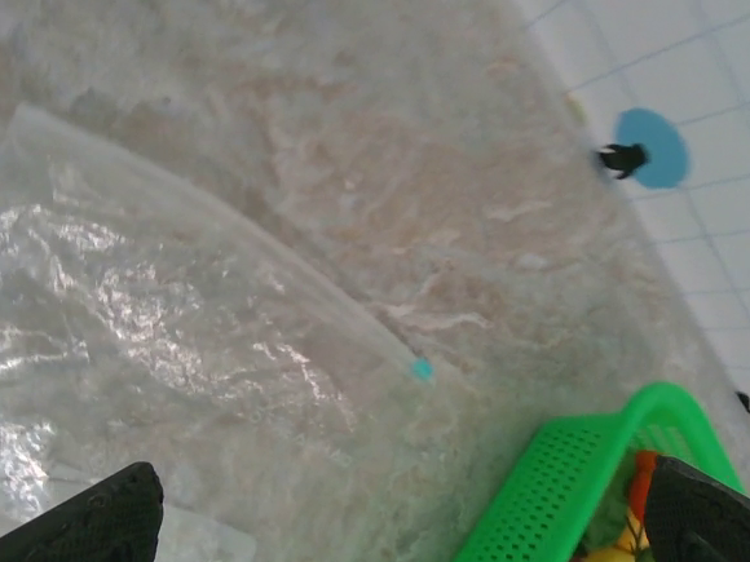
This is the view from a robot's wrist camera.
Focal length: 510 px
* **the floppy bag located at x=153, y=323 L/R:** Left
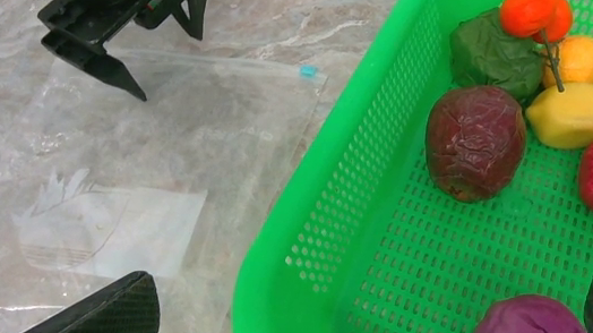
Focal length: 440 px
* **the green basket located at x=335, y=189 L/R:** Left
